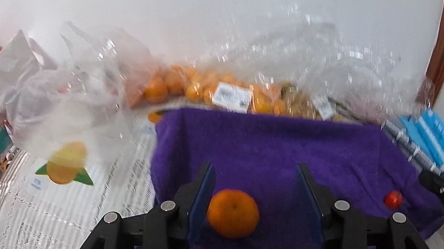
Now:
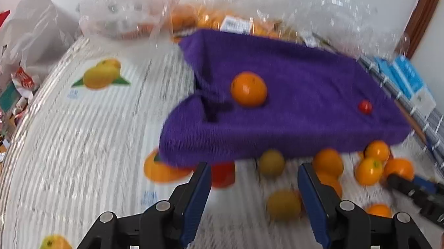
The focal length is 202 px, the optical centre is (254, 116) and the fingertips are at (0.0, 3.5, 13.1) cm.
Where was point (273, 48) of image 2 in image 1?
[278, 128]
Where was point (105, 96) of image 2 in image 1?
[66, 196]
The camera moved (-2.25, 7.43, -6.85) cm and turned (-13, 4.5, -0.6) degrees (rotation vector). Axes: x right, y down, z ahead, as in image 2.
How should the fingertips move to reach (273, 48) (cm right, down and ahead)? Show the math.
In image 1: (278, 128)
Lens distortion: too large to triangulate
Depth by eye: about 33.2 cm
Right of the camera: about 3.3 cm
Down from the camera: about -11.7 cm
From the fingertips = (right, down, depth) - fingertips = (3.3, -11.7, 33.2) - (0.0, 3.5, 13.1) = (3.3, -15.2, 20.1) cm
If I closed now, would that point be between the fingertips? no
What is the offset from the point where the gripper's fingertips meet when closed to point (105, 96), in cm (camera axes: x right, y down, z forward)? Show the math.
In image 1: (66, 196)
Lens distortion: too large to triangulate
Depth by eye: about 18.8 cm
Right of the camera: about -17.5 cm
Down from the camera: about -2.3 cm
From the fingertips = (right, down, depth) - fingertips = (-17.5, -2.3, 18.8) - (0.0, 3.5, 13.1) = (-17.5, -5.8, 5.7) cm
If I closed now, would that point be between the fingertips? no
